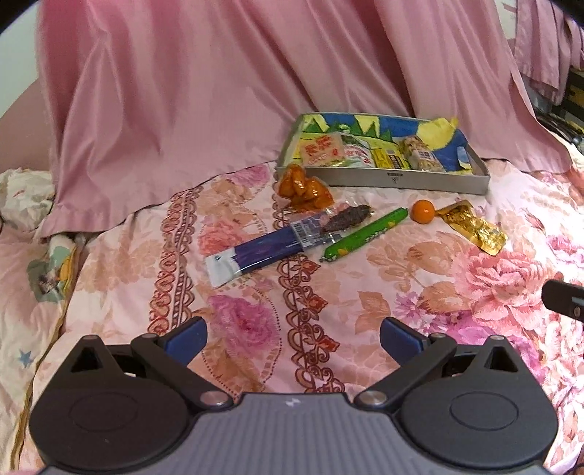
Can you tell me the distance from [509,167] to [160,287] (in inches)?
25.12

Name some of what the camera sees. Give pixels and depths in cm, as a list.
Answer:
- pink drape (219, 91): 50.1 cm
- grey metal tray (383, 179): 39.0 cm
- crinkled gold pouch (474, 228): 31.4 cm
- long blue-and-white packet (262, 252): 32.6 cm
- flowered bedspread (365, 278): 29.7 cm
- small orange ball (422, 211): 33.8 cm

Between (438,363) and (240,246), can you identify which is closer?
(438,363)

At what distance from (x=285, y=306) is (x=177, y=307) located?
0.428 feet

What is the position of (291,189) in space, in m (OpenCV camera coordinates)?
(-0.003, -0.091, 0.376)

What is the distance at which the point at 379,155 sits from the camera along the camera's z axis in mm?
449

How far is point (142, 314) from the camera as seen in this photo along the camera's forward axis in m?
0.29

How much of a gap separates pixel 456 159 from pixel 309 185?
30.9cm

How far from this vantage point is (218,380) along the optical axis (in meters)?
0.23

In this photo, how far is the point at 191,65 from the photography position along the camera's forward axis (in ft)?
1.46

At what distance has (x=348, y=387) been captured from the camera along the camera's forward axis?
0.706 ft

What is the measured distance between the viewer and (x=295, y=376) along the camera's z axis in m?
0.22

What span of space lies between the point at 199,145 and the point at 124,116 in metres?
0.18

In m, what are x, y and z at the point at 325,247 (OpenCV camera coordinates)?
(0.039, -0.009, 0.333)

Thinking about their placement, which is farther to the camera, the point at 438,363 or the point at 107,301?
the point at 107,301

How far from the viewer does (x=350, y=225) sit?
13.50 inches

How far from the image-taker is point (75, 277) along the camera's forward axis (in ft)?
1.09

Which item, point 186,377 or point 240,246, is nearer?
point 186,377
